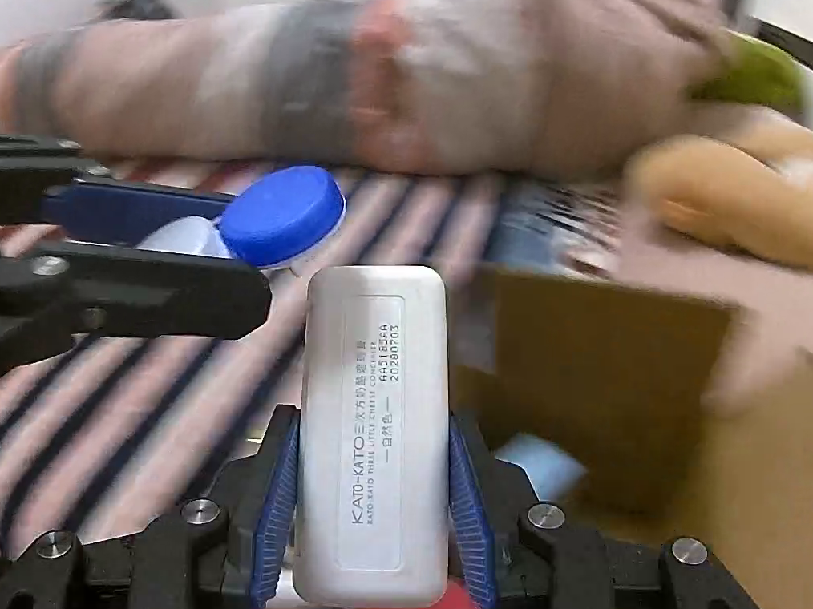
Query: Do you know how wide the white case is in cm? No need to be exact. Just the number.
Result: 3
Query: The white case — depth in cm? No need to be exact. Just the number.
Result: 10
